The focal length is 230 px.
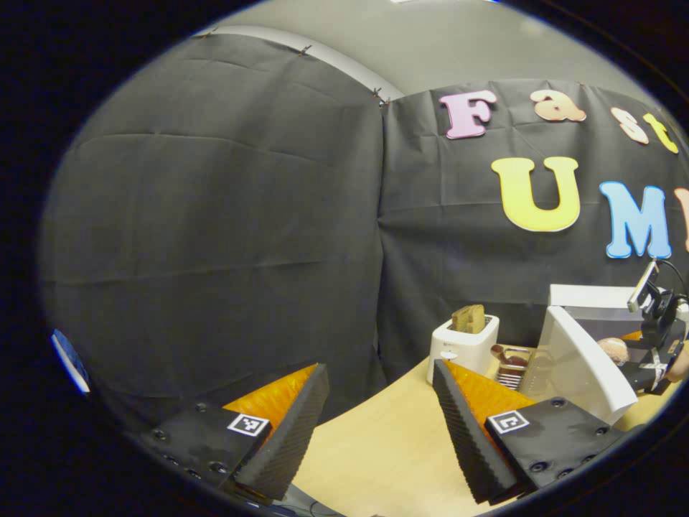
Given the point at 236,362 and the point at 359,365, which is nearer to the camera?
the point at 236,362

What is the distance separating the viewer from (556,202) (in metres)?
0.52

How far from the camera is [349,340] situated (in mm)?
819

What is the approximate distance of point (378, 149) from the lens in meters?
0.96

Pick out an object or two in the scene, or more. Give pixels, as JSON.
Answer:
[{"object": "small wire rack", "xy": [512, 361]}]

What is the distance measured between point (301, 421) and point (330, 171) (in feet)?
2.78

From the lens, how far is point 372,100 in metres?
0.99

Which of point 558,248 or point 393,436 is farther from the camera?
point 558,248

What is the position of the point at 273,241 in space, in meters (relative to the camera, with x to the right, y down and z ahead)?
(-0.212, -0.057, 0.661)

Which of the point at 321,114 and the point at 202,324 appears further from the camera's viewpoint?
the point at 321,114

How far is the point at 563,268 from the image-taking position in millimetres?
510

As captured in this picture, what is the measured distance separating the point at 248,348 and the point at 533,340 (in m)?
0.95

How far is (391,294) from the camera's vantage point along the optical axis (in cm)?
96.1

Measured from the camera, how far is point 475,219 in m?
0.73

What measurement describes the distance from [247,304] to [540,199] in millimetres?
1039

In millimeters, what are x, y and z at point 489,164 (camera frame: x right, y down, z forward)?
(552, -435, 700)

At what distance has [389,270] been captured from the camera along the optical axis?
3.122 feet

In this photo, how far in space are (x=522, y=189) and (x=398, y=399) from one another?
0.86 m
